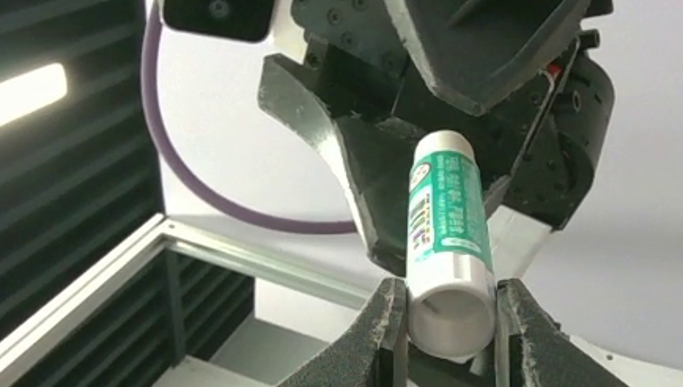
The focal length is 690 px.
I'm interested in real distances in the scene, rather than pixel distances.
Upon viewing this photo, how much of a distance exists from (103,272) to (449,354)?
34.58 inches

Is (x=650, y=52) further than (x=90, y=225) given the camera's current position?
No

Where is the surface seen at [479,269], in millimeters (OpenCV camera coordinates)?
(29, 16, 139)

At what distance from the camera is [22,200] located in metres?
2.663

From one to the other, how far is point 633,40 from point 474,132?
484mm

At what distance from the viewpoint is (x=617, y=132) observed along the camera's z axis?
0.693 metres

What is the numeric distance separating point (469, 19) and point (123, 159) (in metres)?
2.966

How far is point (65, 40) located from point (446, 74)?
2.625 m

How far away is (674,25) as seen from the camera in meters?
0.615

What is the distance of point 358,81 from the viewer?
0.867 ft

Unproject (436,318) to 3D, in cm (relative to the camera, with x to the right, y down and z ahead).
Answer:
(1.9, 2.5, 13.6)

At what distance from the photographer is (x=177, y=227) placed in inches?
40.43

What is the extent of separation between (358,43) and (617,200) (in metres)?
0.569

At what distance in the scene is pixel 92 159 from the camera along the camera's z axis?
112.85 inches

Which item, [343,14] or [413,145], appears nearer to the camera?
[413,145]

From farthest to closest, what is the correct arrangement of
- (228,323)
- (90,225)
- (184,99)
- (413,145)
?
(228,323)
(90,225)
(184,99)
(413,145)

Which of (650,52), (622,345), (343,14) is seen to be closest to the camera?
(343,14)

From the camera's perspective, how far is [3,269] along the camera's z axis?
8.827 feet

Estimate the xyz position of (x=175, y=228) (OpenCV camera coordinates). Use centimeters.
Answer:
(-23.0, 5.2, 102.5)

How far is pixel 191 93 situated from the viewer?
0.908 metres

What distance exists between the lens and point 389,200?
19.9 cm

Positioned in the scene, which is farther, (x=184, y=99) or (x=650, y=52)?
(x=184, y=99)

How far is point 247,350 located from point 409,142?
3.713 metres
